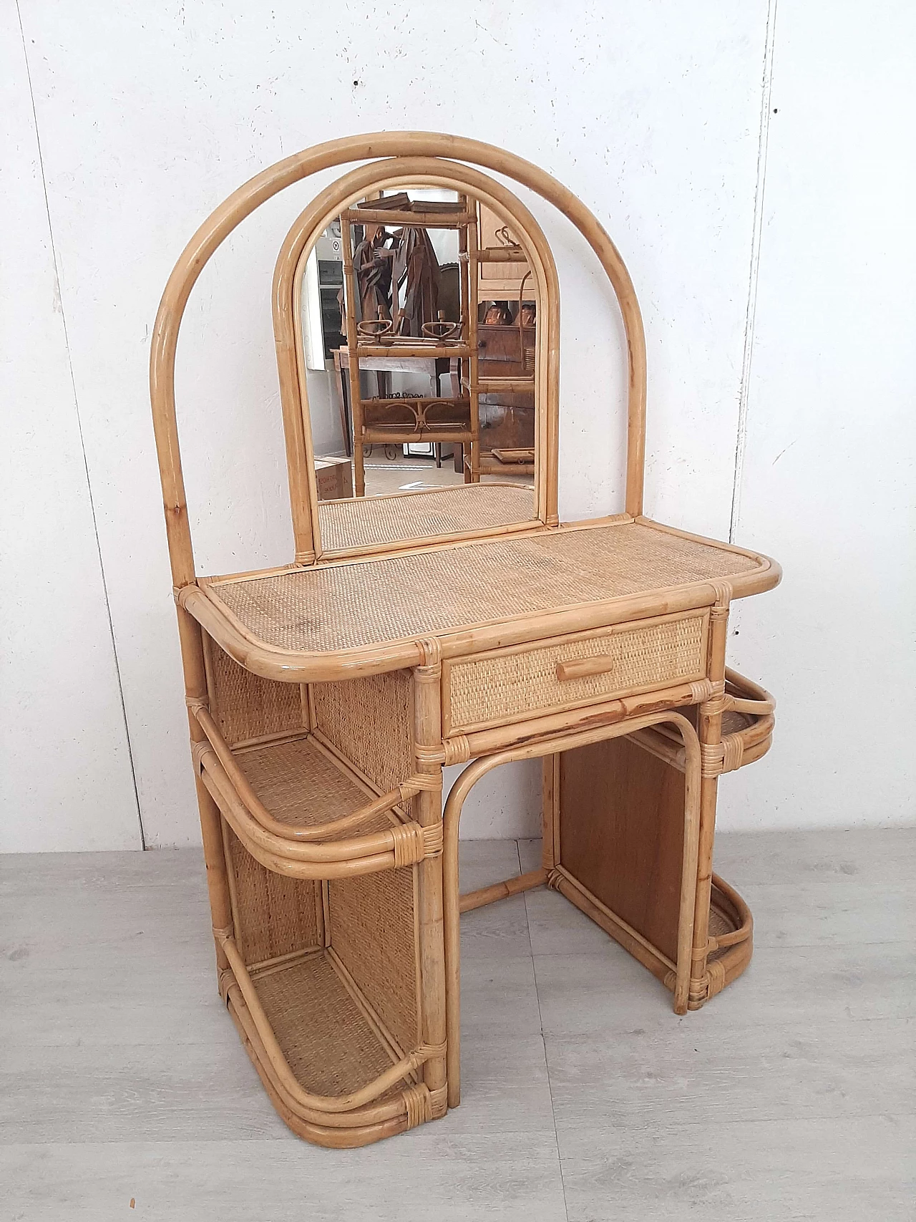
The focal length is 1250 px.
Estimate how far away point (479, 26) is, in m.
2.09
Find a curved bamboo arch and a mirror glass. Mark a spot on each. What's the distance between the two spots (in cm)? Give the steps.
Curved bamboo arch: at (328, 162), depth: about 180.2 cm
Mirror glass: at (420, 362), depth: about 207.1 cm
Gap across the image: about 26.5 cm
Depth gap = 207.1 - 180.2 = 26.9 cm
Straight-line distance = sqrt(gap across the image^2 + depth gap^2) = sqrt(26.5^2 + 26.9^2) = 37.8 cm
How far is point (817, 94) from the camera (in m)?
2.17
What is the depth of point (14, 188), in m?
2.11
